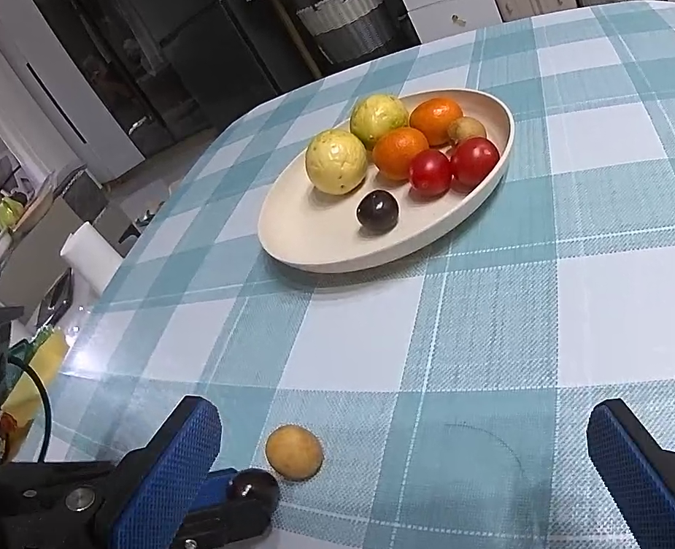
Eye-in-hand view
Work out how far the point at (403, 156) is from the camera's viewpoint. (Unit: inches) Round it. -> 11 inches
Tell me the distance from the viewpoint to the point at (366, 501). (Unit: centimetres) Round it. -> 17 centimetres
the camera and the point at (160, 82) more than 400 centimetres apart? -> No
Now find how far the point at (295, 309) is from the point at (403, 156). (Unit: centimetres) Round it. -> 12 centimetres
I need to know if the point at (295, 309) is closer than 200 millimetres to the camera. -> No
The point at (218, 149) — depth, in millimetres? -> 624 millimetres
